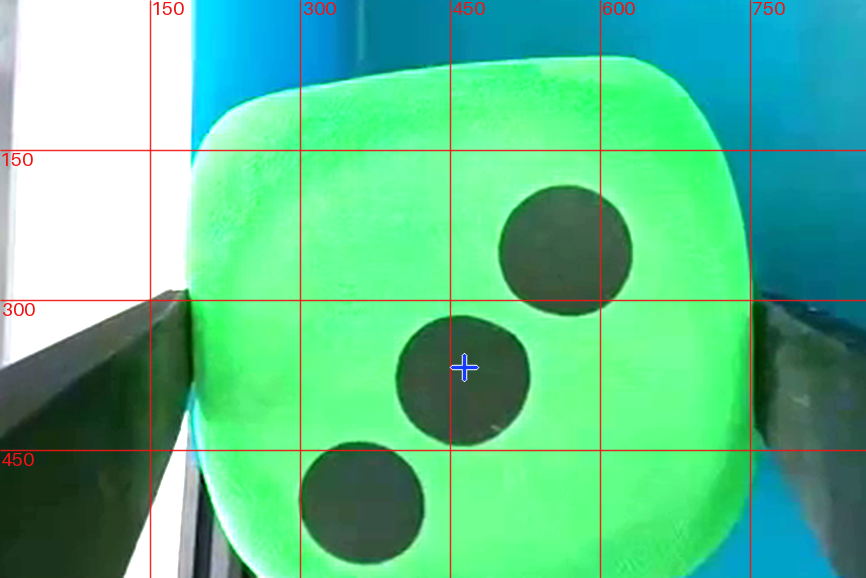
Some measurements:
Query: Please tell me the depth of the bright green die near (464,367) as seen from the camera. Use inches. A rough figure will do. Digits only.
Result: 4
